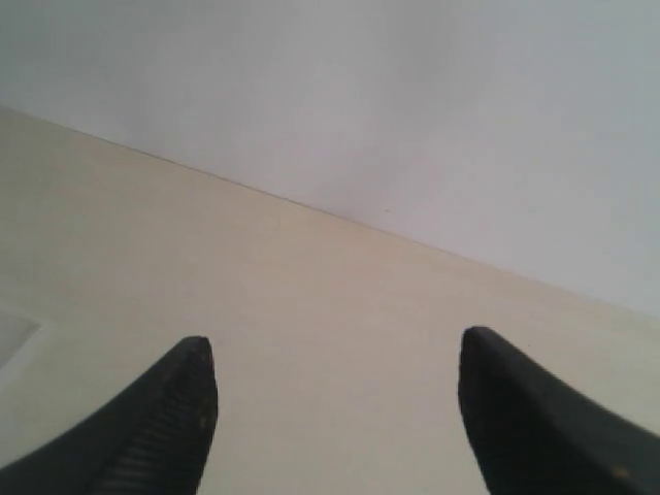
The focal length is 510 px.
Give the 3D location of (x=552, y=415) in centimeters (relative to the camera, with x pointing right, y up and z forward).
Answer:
(3.4, -2.9, 7.9)

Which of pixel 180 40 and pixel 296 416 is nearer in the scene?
pixel 296 416

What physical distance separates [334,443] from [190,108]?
50.5 cm

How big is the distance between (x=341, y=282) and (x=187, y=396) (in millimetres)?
608

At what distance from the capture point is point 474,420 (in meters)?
0.110

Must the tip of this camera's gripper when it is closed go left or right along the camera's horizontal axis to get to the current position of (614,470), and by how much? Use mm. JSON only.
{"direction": "right", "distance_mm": 34}

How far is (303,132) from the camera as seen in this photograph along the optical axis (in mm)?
721

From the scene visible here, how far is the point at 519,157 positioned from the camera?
0.634 metres

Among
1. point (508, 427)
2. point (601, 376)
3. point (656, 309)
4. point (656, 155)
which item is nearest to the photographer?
point (508, 427)

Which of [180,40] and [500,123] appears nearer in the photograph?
[500,123]

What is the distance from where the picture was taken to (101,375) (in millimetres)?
561

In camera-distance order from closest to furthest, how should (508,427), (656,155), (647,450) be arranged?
(647,450) < (508,427) < (656,155)

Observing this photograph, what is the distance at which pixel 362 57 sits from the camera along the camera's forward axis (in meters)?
0.610

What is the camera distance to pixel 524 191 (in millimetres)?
667

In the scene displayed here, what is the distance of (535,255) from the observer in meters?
0.740

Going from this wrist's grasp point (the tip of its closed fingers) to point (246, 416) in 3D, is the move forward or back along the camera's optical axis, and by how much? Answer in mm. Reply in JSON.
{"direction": "forward", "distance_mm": 430}

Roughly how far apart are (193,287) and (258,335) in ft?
0.368

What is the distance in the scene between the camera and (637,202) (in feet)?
2.054

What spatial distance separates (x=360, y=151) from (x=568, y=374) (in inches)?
15.47

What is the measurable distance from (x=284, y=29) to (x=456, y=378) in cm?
47.1

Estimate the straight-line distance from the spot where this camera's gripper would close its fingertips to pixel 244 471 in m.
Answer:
0.450

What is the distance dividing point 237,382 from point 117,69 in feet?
1.589

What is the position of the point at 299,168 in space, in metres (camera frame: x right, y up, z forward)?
(-0.044, 0.089, 0.774)

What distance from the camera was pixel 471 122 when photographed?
621mm

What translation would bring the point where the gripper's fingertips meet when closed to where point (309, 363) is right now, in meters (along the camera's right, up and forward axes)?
(-0.024, -0.129, 0.485)

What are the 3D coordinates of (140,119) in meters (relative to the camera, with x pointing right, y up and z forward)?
(-0.295, 0.169, 0.803)

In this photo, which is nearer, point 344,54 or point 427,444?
point 427,444
